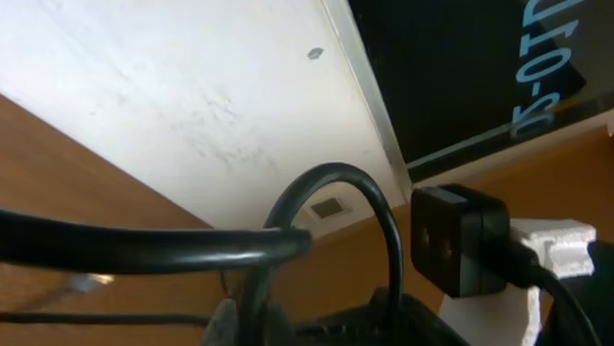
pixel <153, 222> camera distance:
26.4 in
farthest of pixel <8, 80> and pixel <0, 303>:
Pixel <8, 80>
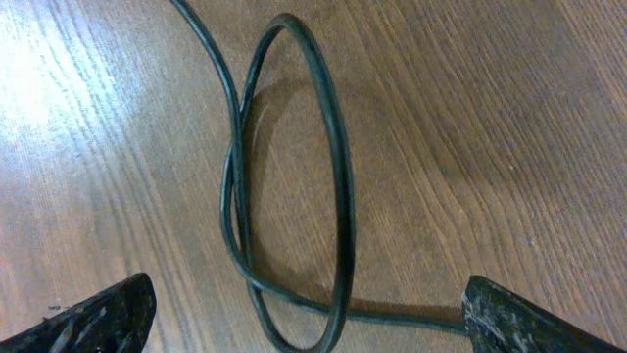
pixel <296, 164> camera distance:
6.8 in
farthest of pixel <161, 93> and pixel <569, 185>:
Pixel <161, 93>
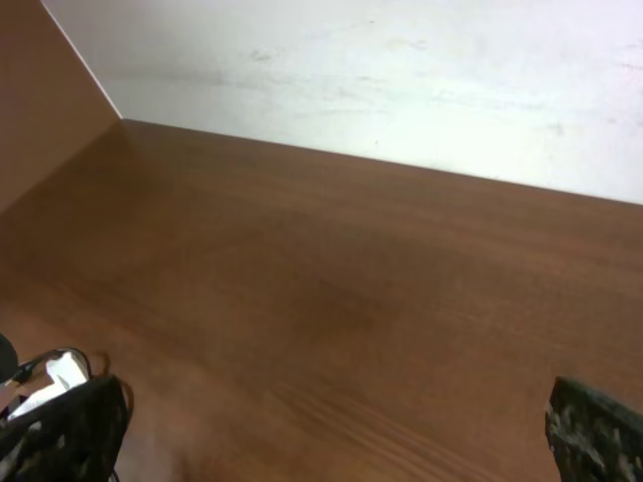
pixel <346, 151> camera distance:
30.2 in
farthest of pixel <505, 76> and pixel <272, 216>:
Pixel <272, 216>
